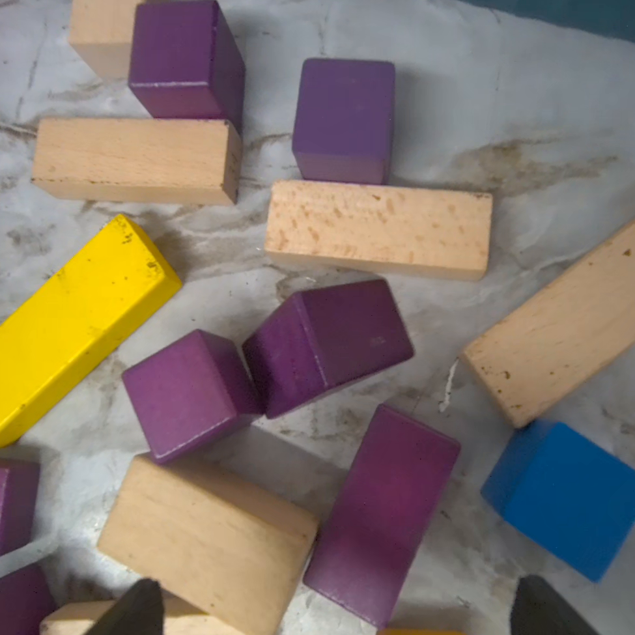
Is the purple cube at x=346, y=98 wider than 6 cm in width? Return JSON. Answer: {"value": false}
The gripper's maximum opening is 1 cm. Is the purple brick at x=372, y=531 too wide to go between the fingers? Return JSON. Answer: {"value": true}
Toward the purple cube at x=346, y=98, does the purple brick at x=372, y=531 need to move up or down in the image? Return JSON. Answer: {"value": "up"}
